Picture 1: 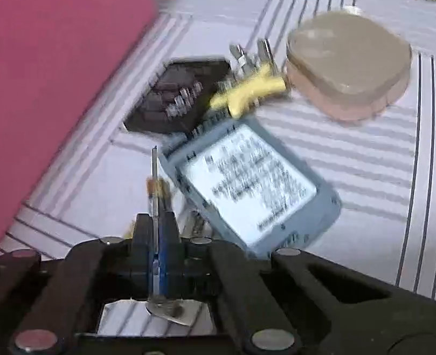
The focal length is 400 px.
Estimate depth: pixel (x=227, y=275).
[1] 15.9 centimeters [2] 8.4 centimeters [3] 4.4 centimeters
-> 2
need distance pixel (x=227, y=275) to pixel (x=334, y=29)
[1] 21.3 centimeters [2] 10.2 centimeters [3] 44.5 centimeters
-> 1
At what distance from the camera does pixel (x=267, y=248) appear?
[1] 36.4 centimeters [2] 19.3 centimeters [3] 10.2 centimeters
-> 2
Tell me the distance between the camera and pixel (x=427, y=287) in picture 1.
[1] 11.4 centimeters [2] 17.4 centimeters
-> 2
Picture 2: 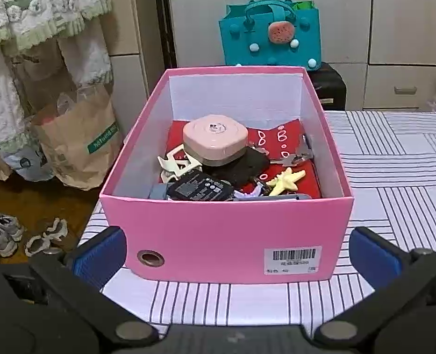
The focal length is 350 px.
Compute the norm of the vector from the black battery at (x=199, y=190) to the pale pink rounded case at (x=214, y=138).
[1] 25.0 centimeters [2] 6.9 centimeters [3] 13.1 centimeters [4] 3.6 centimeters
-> 2
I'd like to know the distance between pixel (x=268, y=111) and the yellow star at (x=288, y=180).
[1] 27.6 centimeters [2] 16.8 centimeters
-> 2
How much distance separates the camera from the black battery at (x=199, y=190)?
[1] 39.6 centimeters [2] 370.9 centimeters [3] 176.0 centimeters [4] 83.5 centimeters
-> 1
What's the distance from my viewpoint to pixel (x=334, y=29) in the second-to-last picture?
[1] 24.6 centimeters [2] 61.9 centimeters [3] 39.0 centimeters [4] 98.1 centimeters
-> 1
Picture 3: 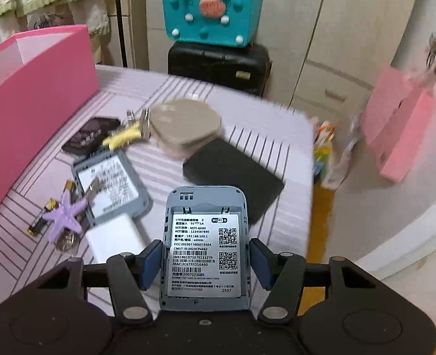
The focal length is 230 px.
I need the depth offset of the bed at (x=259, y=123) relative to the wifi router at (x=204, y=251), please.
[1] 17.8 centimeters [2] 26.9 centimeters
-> 1
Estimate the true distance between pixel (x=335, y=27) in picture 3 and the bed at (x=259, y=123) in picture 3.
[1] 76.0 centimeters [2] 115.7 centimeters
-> 1
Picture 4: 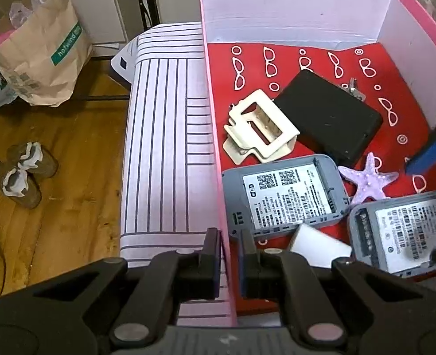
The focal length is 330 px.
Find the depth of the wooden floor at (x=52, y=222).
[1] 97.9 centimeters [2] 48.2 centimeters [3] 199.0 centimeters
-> 1
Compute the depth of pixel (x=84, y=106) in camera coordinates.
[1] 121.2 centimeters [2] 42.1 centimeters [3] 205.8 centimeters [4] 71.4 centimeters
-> 1
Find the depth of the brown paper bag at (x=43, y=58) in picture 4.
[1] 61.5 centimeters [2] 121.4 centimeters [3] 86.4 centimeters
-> 3
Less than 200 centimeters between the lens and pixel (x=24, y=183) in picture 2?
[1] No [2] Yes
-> 2
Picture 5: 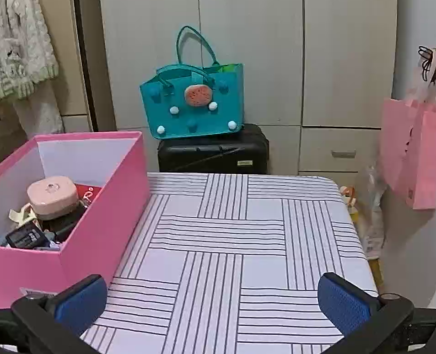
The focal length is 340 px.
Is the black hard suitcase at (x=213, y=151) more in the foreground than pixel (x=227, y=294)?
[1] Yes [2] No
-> 2
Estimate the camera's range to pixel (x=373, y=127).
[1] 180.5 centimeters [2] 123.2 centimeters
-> 2
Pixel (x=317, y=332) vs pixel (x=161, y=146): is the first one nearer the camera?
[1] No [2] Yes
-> 2
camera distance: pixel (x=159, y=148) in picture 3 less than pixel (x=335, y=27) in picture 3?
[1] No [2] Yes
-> 2
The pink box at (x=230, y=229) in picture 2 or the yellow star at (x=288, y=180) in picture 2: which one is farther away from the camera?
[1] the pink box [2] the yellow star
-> 2
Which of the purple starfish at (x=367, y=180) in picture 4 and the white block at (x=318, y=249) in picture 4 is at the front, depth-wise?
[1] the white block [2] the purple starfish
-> 1
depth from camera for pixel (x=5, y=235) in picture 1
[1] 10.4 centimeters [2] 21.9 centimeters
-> 2
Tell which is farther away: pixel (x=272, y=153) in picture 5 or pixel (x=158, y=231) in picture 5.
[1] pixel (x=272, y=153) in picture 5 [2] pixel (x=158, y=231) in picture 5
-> 1
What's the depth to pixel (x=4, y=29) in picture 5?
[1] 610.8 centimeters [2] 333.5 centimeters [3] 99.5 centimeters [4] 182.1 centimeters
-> 3
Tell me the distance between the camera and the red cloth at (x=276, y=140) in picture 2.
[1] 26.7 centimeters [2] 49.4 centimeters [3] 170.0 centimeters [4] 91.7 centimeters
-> 2
